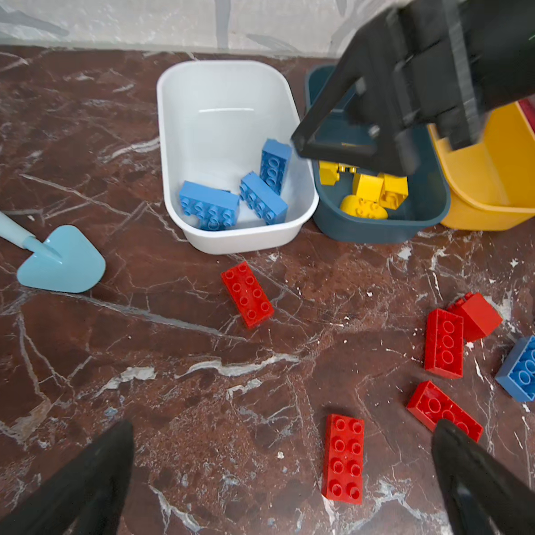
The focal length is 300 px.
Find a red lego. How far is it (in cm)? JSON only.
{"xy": [342, 458], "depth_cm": 27.3}
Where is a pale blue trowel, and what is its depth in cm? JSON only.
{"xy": [58, 260], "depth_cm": 32.5}
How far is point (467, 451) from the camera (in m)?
0.077
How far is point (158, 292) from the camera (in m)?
0.329
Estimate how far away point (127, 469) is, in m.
0.091
